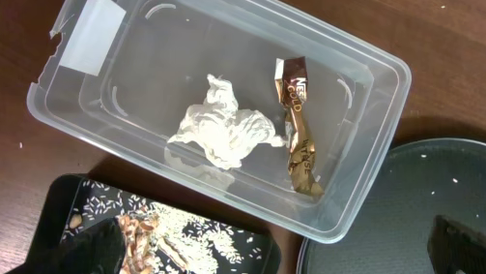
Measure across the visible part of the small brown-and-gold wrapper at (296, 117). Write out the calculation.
Physical size: about 15.2 cm
Endpoints: (288, 59), (307, 194)
Size in the image = sqrt((307 - 288)^2 + (194 - 59)^2) = 136 px
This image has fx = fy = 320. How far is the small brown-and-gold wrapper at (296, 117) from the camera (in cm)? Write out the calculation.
Depth = focal length * physical size / size in the image = 320 * 15.2 / 136 = 35.8 cm
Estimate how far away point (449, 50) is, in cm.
39.8
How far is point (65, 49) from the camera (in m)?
0.295
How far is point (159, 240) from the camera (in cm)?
38.1
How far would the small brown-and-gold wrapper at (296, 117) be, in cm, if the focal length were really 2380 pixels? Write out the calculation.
Depth = focal length * physical size / size in the image = 2380 * 15.2 / 136 = 266.0 cm
